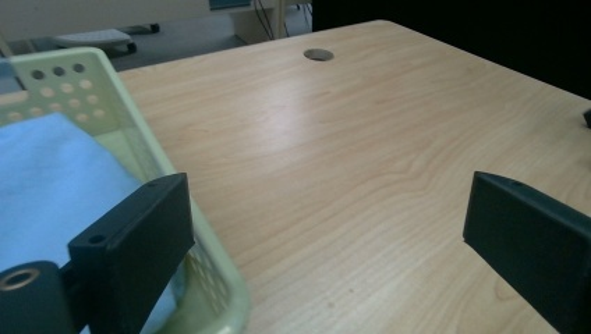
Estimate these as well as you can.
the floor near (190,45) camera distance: 195.2 cm.
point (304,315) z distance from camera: 19.3 cm.
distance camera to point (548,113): 39.7 cm.
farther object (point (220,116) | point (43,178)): Point (220,116).
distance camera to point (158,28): 208.5 cm.
